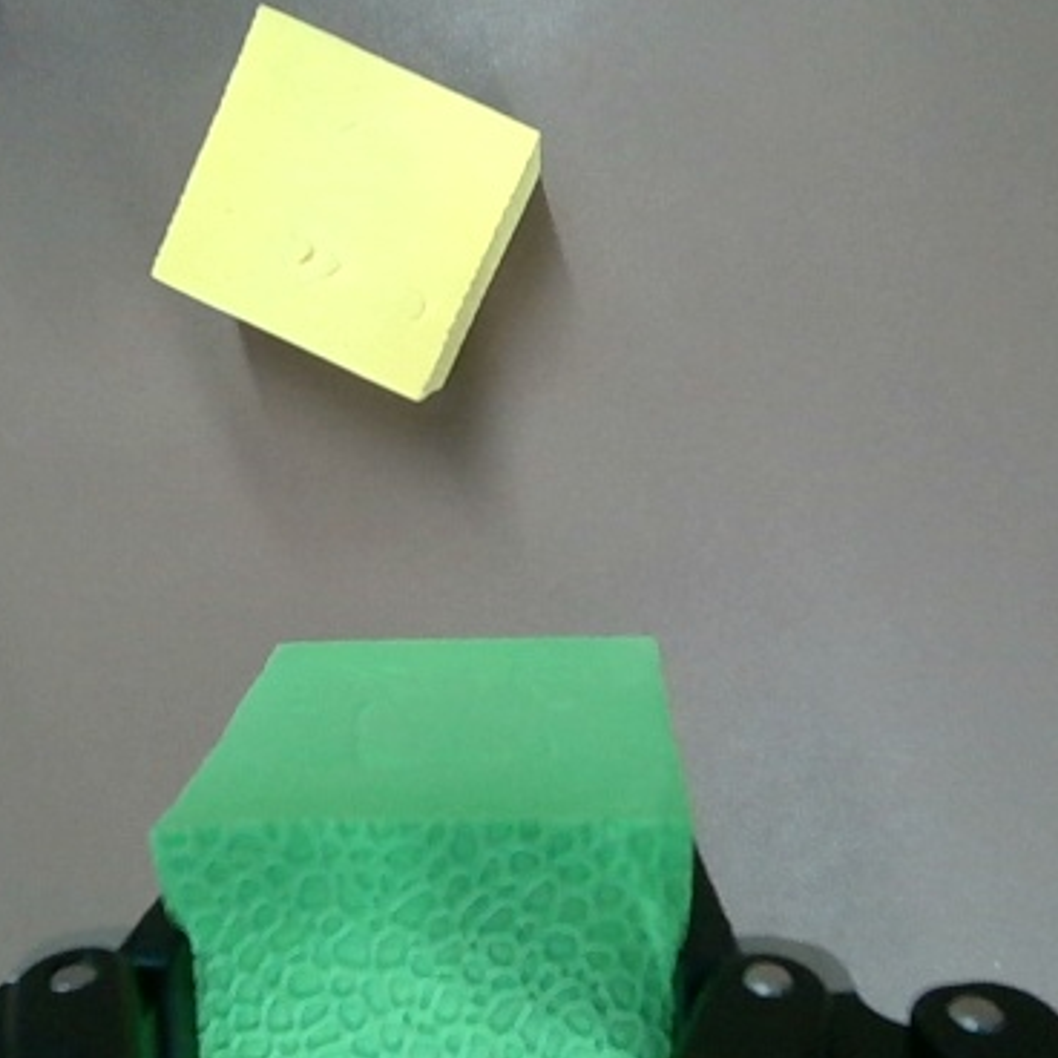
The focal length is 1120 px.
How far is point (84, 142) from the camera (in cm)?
28.7
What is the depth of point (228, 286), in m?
0.232
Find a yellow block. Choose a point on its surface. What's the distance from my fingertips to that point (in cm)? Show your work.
Where the fingertips would meet: pixel (451, 916), depth: about 16.4 cm
Yellow block: pixel (355, 196), depth: about 22.8 cm
Ahead = object depth - fingertip depth = 22.8 - 16.4 = 6.4 cm
Right of the fingertips: about -2.4 cm
Down from the fingertips: about -12.3 cm
Total distance = sqrt(ahead^2 + right^2 + down^2) = sqrt(6.4^2 + (-2.4)^2 + (-12.3)^2) = 14.1 cm
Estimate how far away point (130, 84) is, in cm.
28.4
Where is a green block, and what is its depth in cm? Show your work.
Location: (426, 855)
Edges: (168, 905), (688, 905)
Span in the image = 688 - 168 = 520 px
Actual span: about 5.6 cm
Depth = focal length * actual span / span in the image = 1120 * 5.6 / 520 = 12.1 cm
